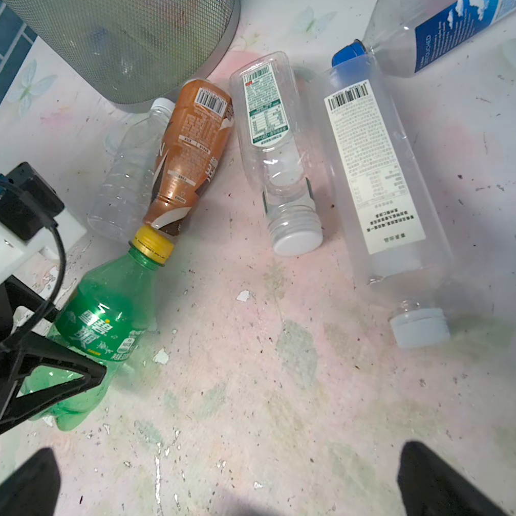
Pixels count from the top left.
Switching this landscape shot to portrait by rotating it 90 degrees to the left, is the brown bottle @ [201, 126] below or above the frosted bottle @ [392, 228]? Below
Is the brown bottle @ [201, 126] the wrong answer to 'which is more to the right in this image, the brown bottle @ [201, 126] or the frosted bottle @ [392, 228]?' Yes
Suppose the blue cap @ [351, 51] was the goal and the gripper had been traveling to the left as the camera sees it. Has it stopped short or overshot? Overshot
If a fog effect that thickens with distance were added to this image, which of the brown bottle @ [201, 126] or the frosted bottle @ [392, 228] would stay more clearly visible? The frosted bottle
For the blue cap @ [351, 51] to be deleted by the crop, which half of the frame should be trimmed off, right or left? Right
